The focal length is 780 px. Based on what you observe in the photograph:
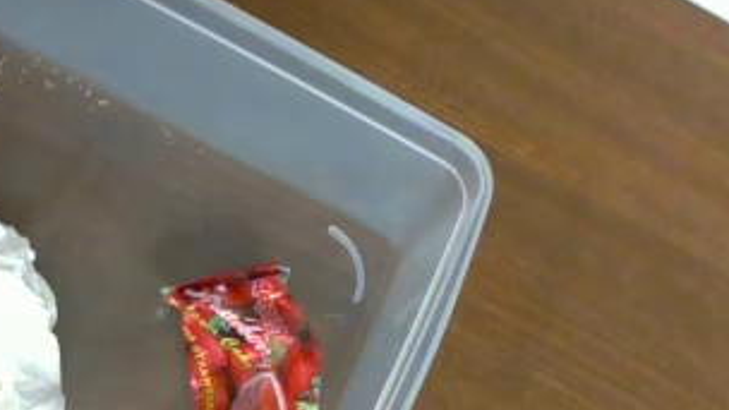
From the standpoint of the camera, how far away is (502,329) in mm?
373

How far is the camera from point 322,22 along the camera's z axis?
41.6 centimetres

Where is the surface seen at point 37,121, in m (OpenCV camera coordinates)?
(-0.150, -0.038, 0.367)

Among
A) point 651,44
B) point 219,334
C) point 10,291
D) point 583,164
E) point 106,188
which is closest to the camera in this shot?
point 10,291

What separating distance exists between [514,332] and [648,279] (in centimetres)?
8.1

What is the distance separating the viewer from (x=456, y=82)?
41.7 cm

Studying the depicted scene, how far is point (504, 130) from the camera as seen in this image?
412 millimetres

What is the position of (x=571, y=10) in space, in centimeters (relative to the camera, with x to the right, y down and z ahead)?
(11.7, -10.8, 44.6)

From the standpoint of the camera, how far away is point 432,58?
1.378 ft

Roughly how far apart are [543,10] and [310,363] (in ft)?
0.81

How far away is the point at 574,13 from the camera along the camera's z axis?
0.45 meters

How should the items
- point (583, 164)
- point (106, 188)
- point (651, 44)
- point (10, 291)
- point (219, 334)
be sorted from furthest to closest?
point (651, 44)
point (583, 164)
point (106, 188)
point (219, 334)
point (10, 291)

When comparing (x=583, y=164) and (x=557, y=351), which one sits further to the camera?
(x=583, y=164)

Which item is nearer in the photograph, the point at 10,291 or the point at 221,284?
the point at 10,291

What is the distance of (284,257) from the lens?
366mm

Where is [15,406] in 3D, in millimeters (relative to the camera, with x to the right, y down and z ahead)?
(-135, 78, 298)

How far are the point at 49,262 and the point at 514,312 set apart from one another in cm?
21.6

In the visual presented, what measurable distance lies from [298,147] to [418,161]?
66 millimetres

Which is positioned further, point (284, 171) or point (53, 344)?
point (284, 171)

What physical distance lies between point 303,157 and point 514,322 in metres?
0.13

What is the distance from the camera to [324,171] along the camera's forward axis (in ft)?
1.15

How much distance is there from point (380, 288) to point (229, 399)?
0.295 ft

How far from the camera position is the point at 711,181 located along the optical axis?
1.391 ft
